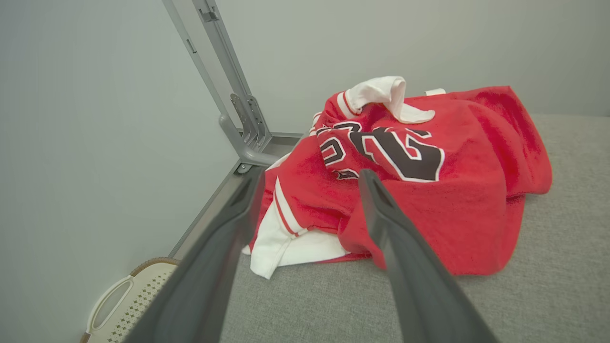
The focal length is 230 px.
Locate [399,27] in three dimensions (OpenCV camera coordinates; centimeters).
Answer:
(21.1, -30.3, 50.6)

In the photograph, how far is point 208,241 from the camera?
69mm

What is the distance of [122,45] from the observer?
433mm

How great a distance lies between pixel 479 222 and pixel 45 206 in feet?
1.910

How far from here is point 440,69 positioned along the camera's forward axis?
535 millimetres

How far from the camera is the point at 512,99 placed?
0.226 metres

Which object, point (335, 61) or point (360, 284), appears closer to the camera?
point (360, 284)

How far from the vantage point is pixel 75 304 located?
0.405m

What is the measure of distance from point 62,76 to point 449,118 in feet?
1.839

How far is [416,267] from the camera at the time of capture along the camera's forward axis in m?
0.064

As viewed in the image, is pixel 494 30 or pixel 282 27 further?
pixel 282 27

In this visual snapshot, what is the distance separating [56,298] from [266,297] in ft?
1.495

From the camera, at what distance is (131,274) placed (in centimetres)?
48.6

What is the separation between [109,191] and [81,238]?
0.096 m

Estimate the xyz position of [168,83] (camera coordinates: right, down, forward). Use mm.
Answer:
(-312, -187, 531)

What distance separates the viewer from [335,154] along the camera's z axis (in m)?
0.218

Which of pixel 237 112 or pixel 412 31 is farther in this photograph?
pixel 237 112
